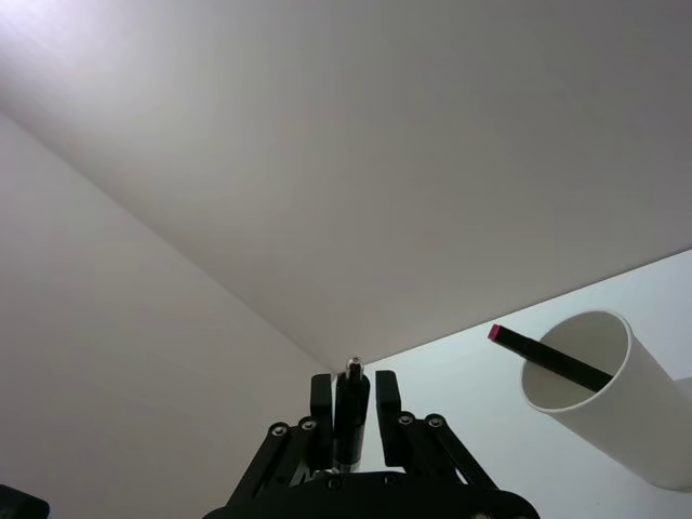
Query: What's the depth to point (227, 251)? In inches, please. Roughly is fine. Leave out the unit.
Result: 36
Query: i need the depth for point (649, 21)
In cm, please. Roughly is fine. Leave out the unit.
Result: 33
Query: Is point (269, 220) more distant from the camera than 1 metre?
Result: No
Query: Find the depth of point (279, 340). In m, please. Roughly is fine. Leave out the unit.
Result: 0.99
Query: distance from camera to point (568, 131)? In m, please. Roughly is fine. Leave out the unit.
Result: 0.41
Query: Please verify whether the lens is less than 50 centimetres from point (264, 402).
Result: No
